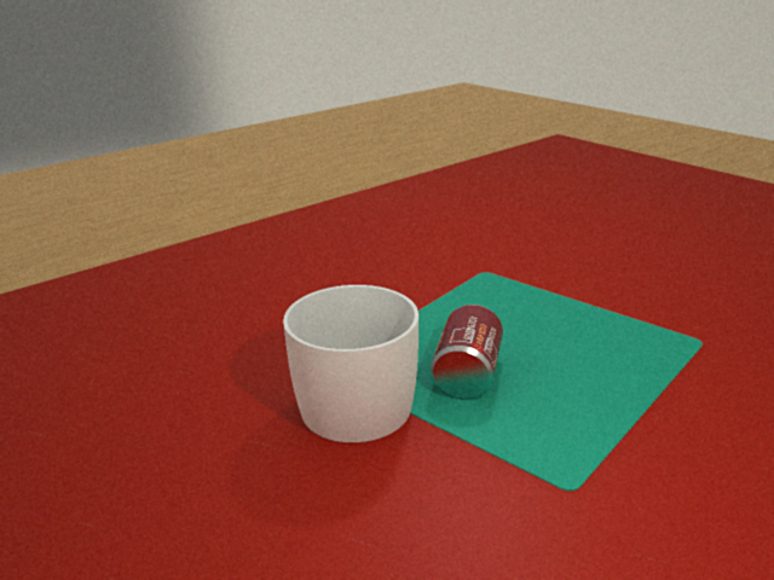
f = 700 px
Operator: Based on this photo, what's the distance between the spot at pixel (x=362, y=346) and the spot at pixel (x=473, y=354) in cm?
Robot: 14.6 centimeters
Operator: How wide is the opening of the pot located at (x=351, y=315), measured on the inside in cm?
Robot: 14.0 centimeters
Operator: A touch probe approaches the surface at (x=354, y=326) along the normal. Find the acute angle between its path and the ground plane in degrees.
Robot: 3°
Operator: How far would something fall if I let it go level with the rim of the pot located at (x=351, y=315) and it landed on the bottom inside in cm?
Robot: 12.0 centimeters
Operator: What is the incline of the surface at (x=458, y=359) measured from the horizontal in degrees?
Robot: 90°
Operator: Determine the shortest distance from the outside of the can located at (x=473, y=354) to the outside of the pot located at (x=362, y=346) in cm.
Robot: 2.0 centimeters
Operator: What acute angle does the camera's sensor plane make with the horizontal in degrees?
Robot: 63°
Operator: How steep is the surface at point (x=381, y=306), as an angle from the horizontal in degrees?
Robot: 89°
